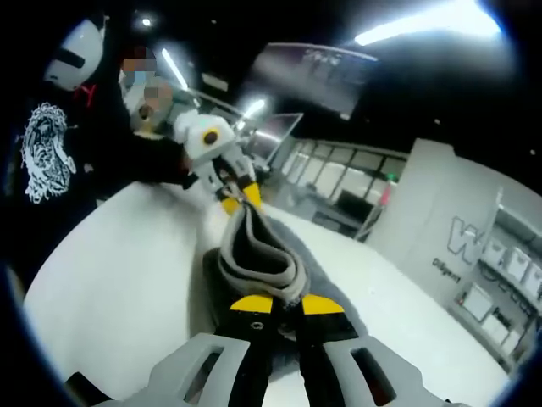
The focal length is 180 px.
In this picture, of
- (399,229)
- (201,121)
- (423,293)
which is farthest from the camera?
(399,229)

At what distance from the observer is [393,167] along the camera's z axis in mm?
3276

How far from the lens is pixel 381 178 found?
3480mm

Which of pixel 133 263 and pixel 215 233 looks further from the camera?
pixel 215 233

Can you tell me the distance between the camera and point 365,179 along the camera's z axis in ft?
12.619

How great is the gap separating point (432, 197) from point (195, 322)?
293.0cm

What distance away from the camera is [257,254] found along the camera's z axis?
14.5 centimetres

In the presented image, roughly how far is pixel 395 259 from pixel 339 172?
2.940m

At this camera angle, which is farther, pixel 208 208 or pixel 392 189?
pixel 392 189

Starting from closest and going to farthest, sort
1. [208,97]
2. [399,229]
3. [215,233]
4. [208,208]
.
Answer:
[215,233]
[208,208]
[399,229]
[208,97]

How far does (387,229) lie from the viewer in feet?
7.991

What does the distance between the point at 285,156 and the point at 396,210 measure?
15.696 feet

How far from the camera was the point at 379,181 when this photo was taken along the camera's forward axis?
3.511m

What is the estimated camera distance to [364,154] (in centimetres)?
402.9

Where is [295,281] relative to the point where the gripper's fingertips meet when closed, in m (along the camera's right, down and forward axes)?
(-0.004, -0.012, -0.022)

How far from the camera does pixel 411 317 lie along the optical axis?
0.330 m

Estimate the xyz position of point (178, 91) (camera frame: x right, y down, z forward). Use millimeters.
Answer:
(-3281, -3759, 3979)

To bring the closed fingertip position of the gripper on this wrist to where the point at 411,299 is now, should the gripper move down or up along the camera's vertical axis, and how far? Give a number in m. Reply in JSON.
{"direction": "down", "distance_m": 0.257}

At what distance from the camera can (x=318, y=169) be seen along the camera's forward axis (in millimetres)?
5265

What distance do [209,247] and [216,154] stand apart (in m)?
0.148

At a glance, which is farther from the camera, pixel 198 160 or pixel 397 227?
pixel 397 227

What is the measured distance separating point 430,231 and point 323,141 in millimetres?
4360

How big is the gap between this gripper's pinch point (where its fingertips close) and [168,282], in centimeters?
13.6

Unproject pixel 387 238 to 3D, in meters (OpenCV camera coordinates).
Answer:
(1.599, 0.410, 2.400)

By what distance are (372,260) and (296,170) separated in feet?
18.213

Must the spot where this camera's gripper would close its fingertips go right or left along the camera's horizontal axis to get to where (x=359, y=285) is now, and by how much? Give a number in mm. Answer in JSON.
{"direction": "right", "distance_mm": 184}

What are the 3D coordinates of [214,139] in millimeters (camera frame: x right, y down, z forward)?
(-103, -109, 242)
